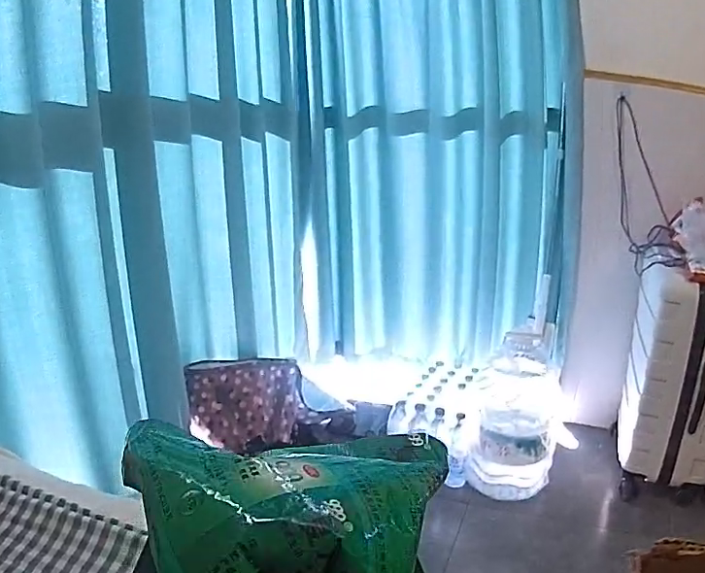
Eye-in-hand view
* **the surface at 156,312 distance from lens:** 4.7 feet
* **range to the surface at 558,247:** 6.1 feet
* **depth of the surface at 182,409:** 5.1 feet
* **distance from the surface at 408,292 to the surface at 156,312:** 3.2 feet
